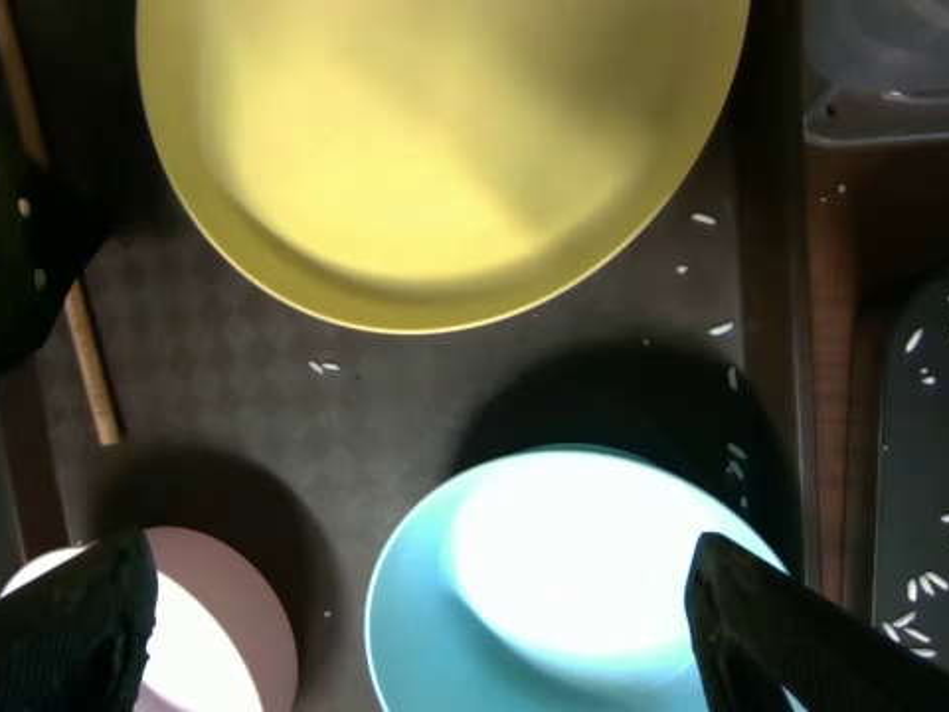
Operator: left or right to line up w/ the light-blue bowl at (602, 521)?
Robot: Right.
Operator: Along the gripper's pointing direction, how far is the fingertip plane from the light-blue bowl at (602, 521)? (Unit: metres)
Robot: Around 0.096 m.
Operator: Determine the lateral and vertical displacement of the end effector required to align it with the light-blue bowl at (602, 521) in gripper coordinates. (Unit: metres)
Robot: 0.061 m to the right and 0.065 m down.
